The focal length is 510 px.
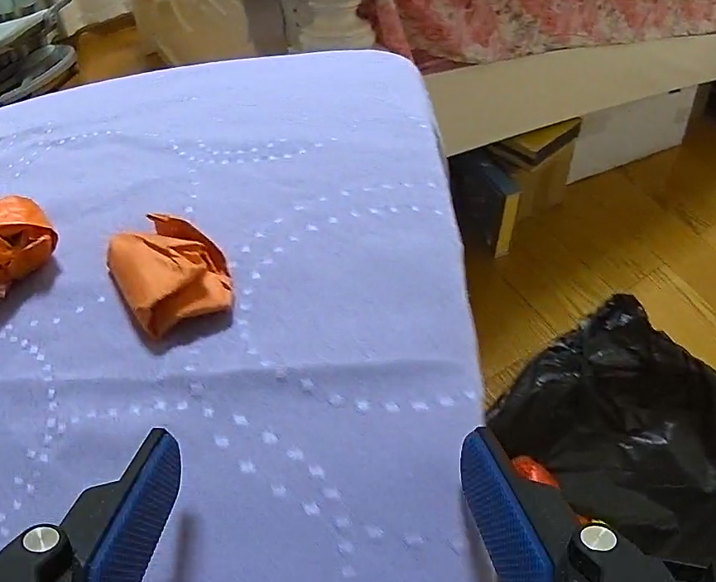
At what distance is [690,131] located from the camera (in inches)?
55.03

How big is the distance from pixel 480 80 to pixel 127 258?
731mm

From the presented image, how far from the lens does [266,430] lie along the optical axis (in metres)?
0.14

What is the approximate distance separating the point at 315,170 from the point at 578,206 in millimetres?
1069

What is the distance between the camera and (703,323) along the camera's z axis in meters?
0.89

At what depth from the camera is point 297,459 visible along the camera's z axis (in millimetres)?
129

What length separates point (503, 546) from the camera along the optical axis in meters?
0.09

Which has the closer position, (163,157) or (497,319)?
(163,157)

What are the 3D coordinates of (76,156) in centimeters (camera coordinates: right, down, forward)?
(-15.8, -7.8, 25.0)

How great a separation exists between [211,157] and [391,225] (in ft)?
0.33

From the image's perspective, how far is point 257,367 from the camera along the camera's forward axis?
149 mm

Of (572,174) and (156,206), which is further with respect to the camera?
(572,174)

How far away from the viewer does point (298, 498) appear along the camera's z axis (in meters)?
0.12

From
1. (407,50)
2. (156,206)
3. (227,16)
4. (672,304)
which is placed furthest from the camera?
(672,304)

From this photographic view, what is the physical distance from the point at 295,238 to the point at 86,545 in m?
0.14

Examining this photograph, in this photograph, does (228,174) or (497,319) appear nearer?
(228,174)

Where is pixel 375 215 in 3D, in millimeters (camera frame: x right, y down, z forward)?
(7, -29, 193)

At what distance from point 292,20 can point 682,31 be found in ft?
3.05

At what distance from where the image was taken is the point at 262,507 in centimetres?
11.9

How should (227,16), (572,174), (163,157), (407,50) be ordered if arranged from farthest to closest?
(572,174), (227,16), (407,50), (163,157)

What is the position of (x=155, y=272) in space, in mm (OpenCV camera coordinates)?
(-66, -6, 157)

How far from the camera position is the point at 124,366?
0.15m
